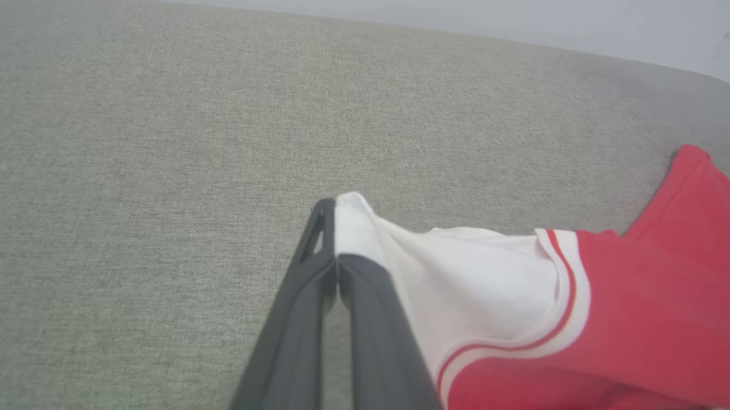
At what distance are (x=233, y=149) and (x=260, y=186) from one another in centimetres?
3.7

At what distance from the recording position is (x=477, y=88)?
0.32 meters

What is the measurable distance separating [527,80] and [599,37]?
1.370 feet

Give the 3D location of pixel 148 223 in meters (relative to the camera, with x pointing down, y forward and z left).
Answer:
(0.010, 0.186, 0.121)

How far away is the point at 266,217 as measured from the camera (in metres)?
0.20

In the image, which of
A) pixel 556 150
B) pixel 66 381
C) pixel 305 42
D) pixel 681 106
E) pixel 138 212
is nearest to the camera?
pixel 66 381

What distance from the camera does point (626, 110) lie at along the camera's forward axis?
346 millimetres

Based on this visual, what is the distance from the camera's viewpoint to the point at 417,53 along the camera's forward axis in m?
0.35

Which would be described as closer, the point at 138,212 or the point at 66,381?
the point at 66,381

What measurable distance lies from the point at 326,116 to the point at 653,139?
0.31m

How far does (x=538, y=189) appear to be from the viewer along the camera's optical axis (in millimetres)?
251

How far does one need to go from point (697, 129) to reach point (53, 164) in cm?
57.0

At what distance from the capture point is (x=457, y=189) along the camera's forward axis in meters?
0.24

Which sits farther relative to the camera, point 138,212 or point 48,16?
point 48,16

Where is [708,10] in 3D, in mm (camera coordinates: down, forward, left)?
(-360, 587, -637)

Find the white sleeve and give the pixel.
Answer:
[467, 277]

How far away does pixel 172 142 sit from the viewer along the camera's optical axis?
0.722 feet

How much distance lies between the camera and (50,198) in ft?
0.60
